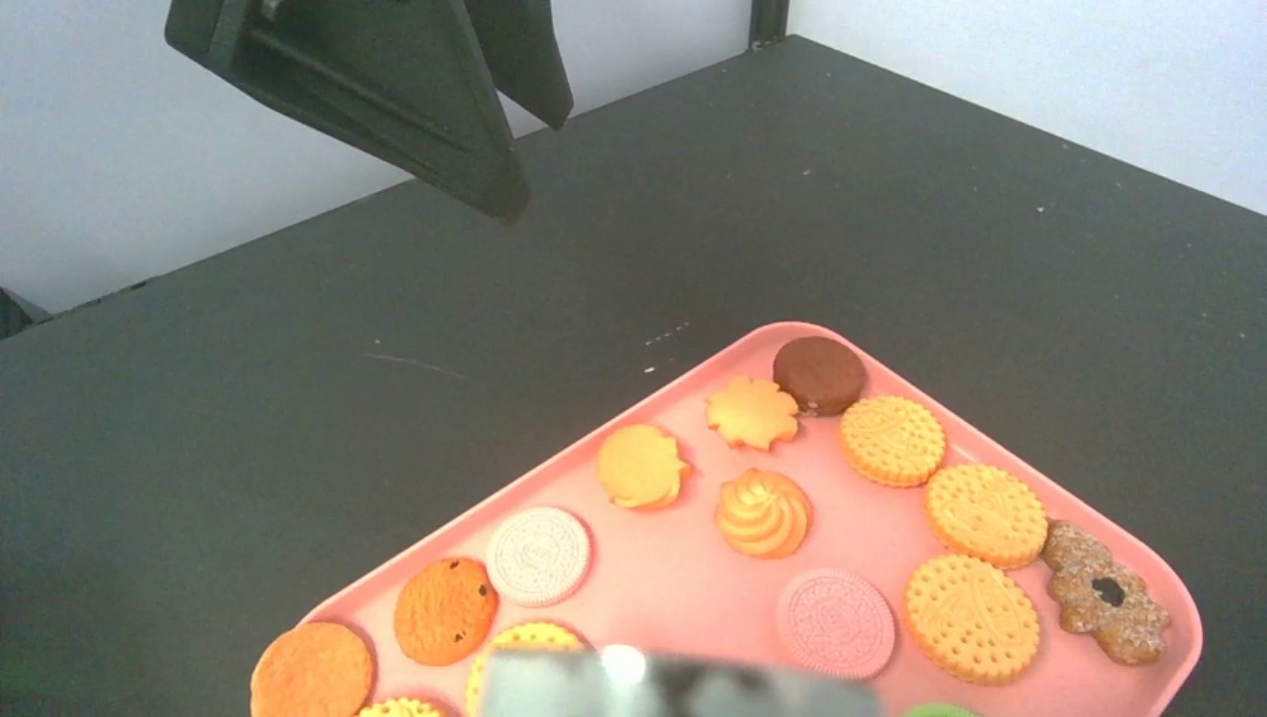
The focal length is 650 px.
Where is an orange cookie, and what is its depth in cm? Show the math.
Location: (445, 601)
Edge pixels: (396, 635), (493, 589)
Size in the image = sqrt((493 - 396)^2 + (635 - 589)^2) = 107 px
Physical size: about 4.1 cm
Distance from the camera = focal length * physical size / size in the image = 650 * 4.1 / 107 = 24.9 cm
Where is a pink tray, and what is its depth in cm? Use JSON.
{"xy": [674, 593], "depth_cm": 26.4}
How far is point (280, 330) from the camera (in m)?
0.39
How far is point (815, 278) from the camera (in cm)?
39.7
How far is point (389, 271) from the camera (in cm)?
42.6
